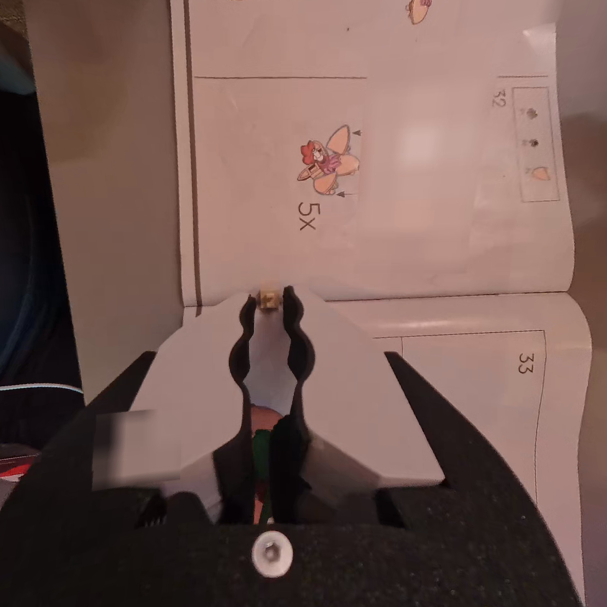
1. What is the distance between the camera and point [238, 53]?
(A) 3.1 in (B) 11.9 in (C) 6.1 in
(C)
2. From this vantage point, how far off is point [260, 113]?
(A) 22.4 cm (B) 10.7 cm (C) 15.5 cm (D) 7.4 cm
(C)
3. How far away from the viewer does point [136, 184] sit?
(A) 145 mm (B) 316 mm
(A)
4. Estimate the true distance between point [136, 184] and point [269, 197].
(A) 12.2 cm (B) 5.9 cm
(B)
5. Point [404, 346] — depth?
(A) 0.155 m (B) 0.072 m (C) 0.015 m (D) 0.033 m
(A)
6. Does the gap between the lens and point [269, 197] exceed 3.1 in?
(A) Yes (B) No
(A)
